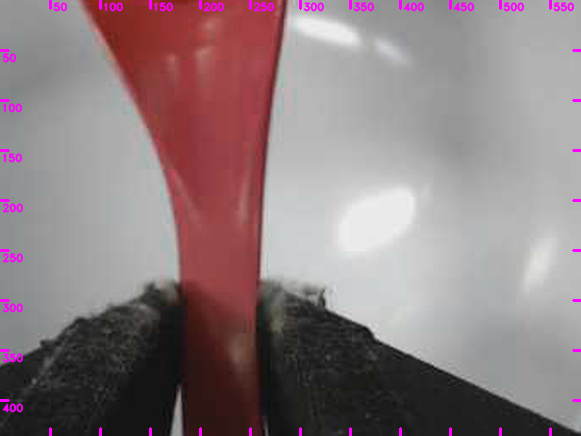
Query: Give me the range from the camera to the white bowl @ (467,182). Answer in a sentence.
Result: In this image, the depth of the white bowl @ (467,182) is roughly 23.4 cm.
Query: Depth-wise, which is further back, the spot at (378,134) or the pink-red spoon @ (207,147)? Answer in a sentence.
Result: Between the spot at (378,134) and the pink-red spoon @ (207,147), the greater distance from the camera belongs to the spot at (378,134).
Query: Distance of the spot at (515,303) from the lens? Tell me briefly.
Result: The spot at (515,303) sits 21.9 cm from the camera.
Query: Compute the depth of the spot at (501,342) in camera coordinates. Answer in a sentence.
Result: In camera coordinates, the spot at (501,342) has a depth of 21.8 cm.
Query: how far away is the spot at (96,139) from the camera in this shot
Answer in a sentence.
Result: The camera is separated from the spot at (96,139) by 24.6 cm.
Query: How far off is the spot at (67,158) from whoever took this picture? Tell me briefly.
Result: The spot at (67,158) sits 24.5 cm from the camera.
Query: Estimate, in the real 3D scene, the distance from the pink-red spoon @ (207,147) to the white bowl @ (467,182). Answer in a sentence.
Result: The 3D distance between the pink-red spoon @ (207,147) and the white bowl @ (467,182) comes to 8.6 cm.
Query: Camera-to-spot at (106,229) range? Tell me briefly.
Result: The depth of the spot at (106,229) is 24.8 cm.
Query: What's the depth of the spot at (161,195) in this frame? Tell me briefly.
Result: The spot at (161,195) sits 24.7 cm from the camera.
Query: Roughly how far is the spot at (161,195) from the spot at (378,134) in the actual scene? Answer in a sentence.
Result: In the real scene, the spot at (161,195) and the spot at (378,134) are separated by 5.0 cm, point to point.
